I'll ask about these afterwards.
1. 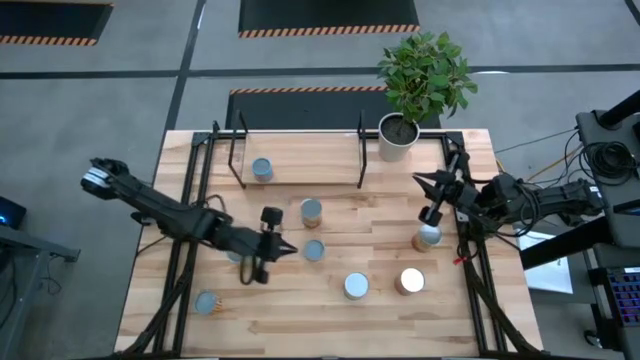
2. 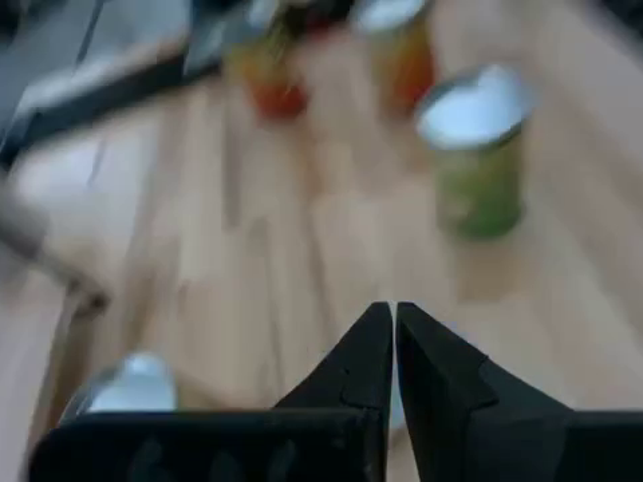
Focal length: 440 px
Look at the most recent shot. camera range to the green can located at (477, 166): 25.3 cm
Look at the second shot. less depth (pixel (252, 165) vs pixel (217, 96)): pixel (252, 165)
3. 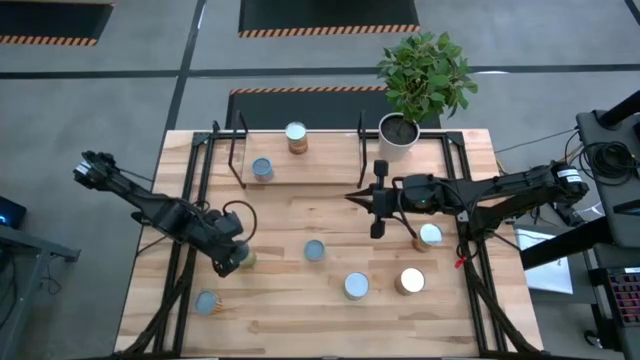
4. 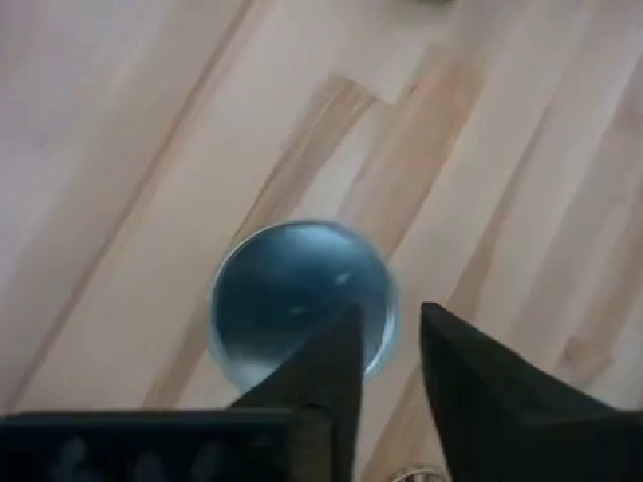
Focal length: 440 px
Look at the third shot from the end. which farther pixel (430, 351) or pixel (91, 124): pixel (91, 124)
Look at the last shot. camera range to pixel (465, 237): 26.6 cm
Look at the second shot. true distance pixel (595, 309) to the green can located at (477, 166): 11.8 cm
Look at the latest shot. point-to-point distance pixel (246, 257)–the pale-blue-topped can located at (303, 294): 2.3 cm
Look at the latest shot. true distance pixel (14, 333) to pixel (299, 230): 17.1 cm
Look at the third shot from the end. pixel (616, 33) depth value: 39.3 cm
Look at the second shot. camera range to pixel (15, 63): 344.0 cm
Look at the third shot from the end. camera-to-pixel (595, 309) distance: 25.8 cm
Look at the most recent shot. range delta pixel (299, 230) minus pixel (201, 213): -8.5 cm
